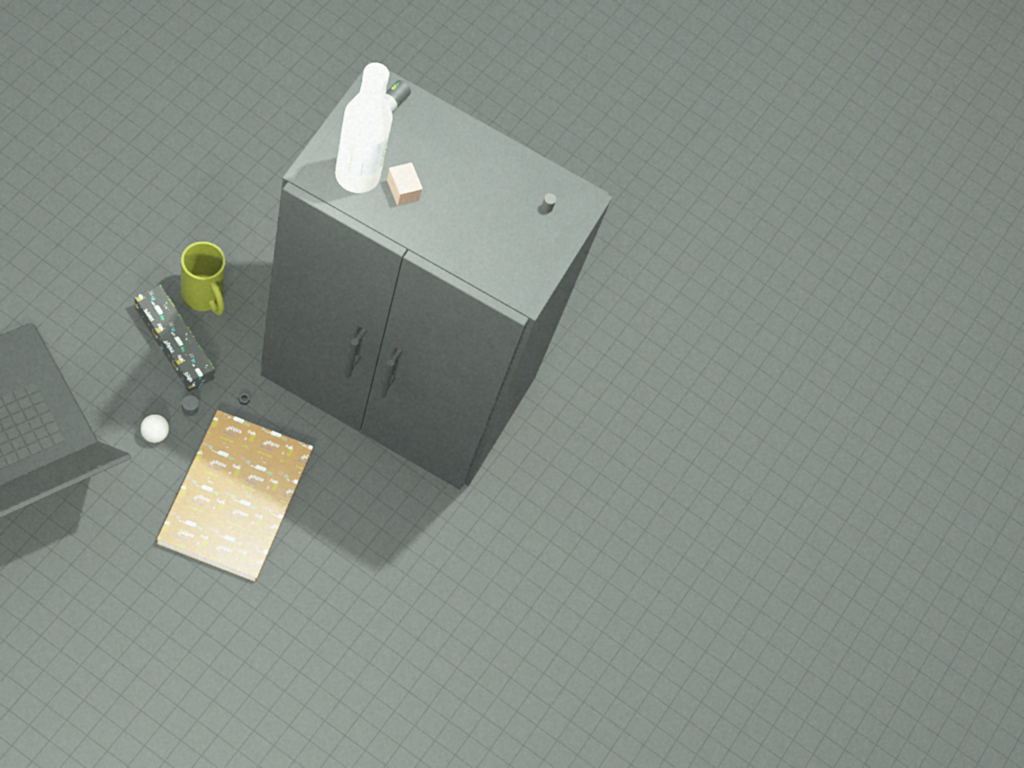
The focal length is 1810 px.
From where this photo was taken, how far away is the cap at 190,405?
About 285 cm from the camera.
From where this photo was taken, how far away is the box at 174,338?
About 287 cm from the camera.
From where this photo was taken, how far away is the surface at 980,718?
About 288 cm from the camera.
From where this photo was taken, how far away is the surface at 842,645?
About 289 cm from the camera.
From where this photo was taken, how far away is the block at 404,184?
About 241 cm from the camera.
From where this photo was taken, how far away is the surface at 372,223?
About 241 cm from the camera.
